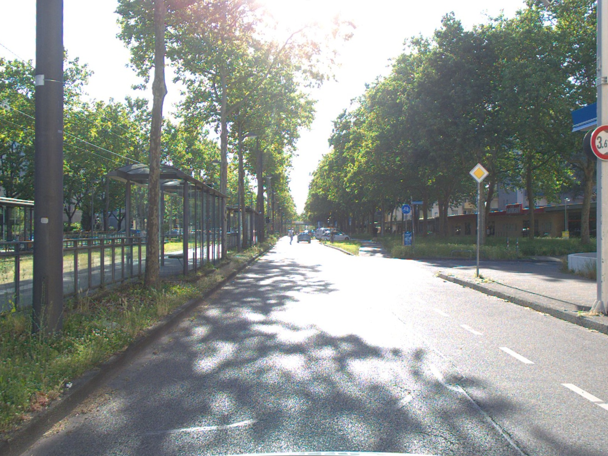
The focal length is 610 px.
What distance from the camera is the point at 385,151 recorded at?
169ft

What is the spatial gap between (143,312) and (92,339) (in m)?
2.17

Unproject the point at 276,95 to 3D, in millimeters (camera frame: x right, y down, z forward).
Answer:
(-1490, -6836, 33127)

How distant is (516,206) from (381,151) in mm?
36164

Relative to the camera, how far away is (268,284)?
17157 millimetres

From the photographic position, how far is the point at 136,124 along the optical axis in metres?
51.6

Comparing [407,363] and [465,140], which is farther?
[465,140]

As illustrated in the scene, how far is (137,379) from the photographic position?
21.1 ft

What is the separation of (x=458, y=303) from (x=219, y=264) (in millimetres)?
10188

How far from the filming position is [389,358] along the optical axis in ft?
24.5

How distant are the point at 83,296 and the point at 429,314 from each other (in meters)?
6.14

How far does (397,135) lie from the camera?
48689 mm

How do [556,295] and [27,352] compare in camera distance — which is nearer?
[27,352]

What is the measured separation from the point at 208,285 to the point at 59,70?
27.6ft

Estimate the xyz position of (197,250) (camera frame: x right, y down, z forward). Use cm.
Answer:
(-290, 58, 1675)

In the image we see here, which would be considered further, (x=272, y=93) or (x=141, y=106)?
(x=141, y=106)

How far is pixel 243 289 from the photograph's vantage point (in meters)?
15.9

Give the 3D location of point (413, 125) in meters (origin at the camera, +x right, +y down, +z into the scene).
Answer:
(7.60, -6.76, 42.57)

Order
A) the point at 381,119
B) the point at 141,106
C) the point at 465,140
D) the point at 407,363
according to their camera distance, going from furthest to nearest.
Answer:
the point at 141,106 > the point at 381,119 > the point at 465,140 > the point at 407,363

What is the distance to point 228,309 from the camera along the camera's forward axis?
38.8ft

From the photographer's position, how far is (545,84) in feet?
110

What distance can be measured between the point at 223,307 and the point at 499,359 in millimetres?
6143

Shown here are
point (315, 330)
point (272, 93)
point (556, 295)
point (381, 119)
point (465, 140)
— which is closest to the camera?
point (315, 330)
